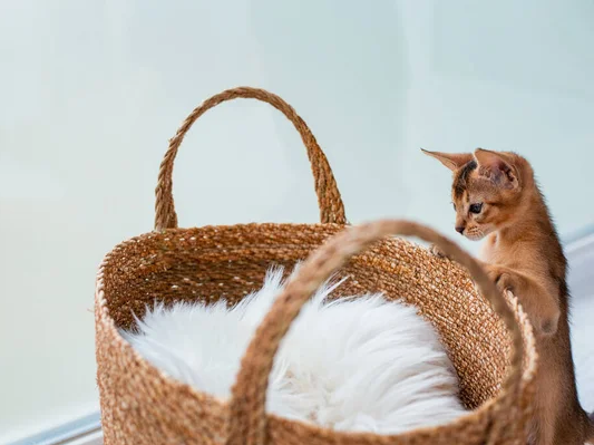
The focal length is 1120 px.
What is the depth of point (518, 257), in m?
0.99
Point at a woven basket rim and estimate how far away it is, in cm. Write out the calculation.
Location: (272, 417)
Opposite edges: (95, 293), (526, 384)
Span in the image = √((526 − 95)² + (384 − 293)²) = 441 px
Real span ≈ 30.9 cm
Distance = focal length × real span ÷ span in the image = 1120 × 30.9 ÷ 441 = 78.5 cm
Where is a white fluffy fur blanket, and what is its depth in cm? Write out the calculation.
Location: (313, 359)
Opposite edges: (123, 332), (457, 383)
Span in the image = √((457 − 123)² + (383 − 332)²) = 338 px
Real span ≈ 28.2 cm
Distance = focal length × real span ÷ span in the image = 1120 × 28.2 ÷ 338 = 93.4 cm
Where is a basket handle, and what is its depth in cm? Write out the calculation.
Location: (309, 141)
Opposite edges: (164, 161), (327, 161)
Span in the image = 327 − 164 = 163 px
Real span ≈ 15.3 cm
Distance = focal length × real span ÷ span in the image = 1120 × 15.3 ÷ 163 = 105.1 cm
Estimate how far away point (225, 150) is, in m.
1.34
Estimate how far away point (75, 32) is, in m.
1.17
